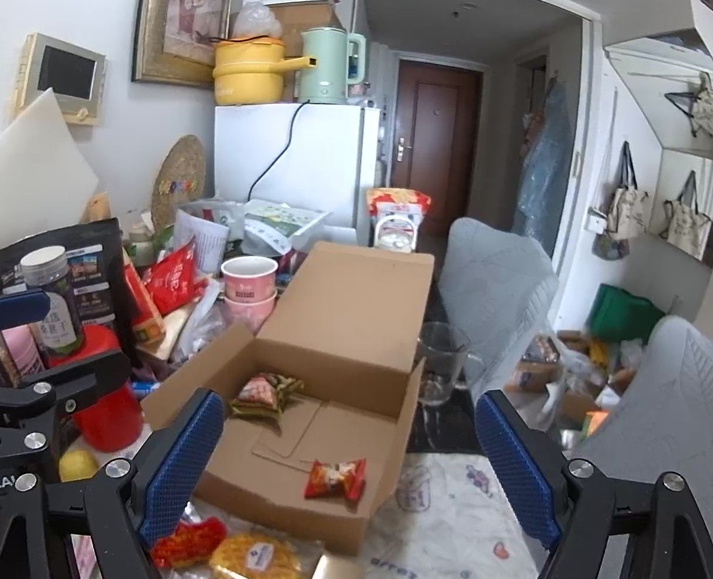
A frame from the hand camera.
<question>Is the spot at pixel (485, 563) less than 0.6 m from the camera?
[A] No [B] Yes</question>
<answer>B</answer>
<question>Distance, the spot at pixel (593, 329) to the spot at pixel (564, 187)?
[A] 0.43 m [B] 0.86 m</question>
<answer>B</answer>
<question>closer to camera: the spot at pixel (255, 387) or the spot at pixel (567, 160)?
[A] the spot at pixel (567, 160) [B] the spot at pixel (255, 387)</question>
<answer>B</answer>
